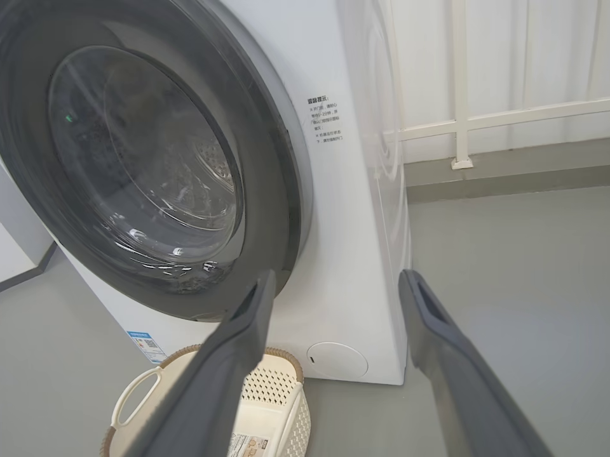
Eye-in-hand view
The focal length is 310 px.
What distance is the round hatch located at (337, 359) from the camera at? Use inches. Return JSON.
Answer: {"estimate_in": 19.8}
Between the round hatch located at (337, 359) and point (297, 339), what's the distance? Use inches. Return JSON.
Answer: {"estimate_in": 2.8}
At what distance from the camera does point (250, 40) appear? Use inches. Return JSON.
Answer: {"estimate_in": 11.3}
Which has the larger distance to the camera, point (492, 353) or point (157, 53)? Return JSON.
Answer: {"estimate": "point (492, 353)"}
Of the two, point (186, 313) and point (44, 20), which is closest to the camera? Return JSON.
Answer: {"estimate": "point (44, 20)"}
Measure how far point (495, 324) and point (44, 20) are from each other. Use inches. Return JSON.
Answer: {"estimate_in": 30.7}
